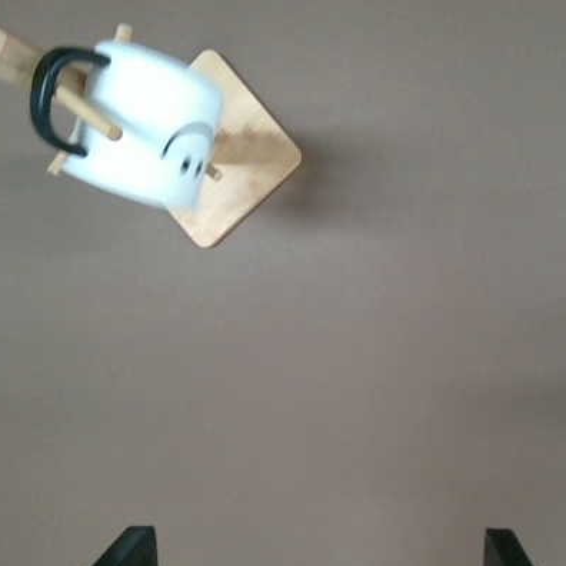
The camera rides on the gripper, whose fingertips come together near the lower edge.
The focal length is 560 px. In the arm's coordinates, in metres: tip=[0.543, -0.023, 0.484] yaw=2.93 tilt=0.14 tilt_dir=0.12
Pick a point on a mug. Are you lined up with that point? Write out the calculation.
Mug: at (166, 106)
Spot straight below the gripper: (402, 346)
Gap right in the picture ≈ -0.133 m
Gap up in the picture ≈ 0.190 m
Picture right, in the arm's axes = (cos(yaw), sin(yaw)) = (cos(2.93), sin(2.93)) = (-0.978, 0.210)
Picture up, in the arm's axes = (-sin(yaw), cos(yaw)) = (-0.210, -0.978)
Move = gap right × picture right + gap up × picture up = -0.133 × (-0.978, 0.210) + 0.190 × (-0.210, -0.978) = (0.090, -0.214) m
Goal = tip + move = (0.543, -0.023) + (0.090, -0.214) = (0.633, -0.237) m
Length of the move = √(0.090² + (-0.214)²) = 0.232 m
Lined up (within 0.02 m)? 0.232 ≥ 0.02, so no
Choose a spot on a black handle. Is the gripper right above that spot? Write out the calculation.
Black handle: at (47, 70)
Spot straight below the gripper: (402, 346)
Gap right in the picture ≈ -0.187 m
Gap up in the picture ≈ 0.202 m
Picture right, in the arm's axes = (cos(yaw), sin(yaw)) = (cos(2.93), sin(2.93)) = (-0.978, 0.210)
Picture up, in the arm's axes = (-sin(yaw), cos(yaw)) = (-0.210, -0.978)
Move = gap right × picture right + gap up × picture up = -0.187 × (-0.978, 0.210) + 0.202 × (-0.210, -0.978) = (0.140, -0.237) m
Goal = tip + move = (0.543, -0.023) + (0.140, -0.237) = (0.683, -0.260) m
Length of the move = √(0.140² + (-0.237)²) = 0.275 m
Lined up (within 0.02 m)? 0.275 ≥ 0.02, so no
